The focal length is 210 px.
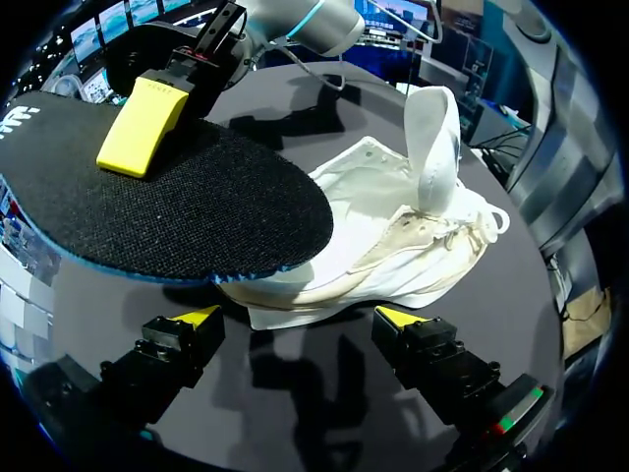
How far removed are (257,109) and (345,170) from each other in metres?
0.38

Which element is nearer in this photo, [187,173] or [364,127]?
[187,173]

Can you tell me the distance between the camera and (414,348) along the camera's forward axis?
0.218 ft

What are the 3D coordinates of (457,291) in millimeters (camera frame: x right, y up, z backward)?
(162, -61, -177)

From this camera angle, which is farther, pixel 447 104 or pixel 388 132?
pixel 388 132

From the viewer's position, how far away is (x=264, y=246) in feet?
0.23

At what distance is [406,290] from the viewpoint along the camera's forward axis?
139 millimetres

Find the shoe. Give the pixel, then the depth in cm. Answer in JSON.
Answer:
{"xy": [413, 237], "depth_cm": 10.5}

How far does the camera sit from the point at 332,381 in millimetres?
147

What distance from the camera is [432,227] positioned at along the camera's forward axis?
0.350 feet

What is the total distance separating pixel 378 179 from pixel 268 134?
262 millimetres

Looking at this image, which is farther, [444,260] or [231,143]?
[444,260]

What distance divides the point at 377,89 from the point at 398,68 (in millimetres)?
2208

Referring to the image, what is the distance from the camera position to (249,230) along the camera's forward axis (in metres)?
0.07

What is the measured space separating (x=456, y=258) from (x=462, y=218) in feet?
0.15

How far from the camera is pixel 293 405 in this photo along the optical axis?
0.14 meters

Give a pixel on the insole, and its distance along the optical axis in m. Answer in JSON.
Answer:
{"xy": [168, 206], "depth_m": 0.055}

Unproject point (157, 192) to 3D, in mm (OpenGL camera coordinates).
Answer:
(-50, 14, -55)

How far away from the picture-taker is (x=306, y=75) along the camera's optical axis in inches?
20.83
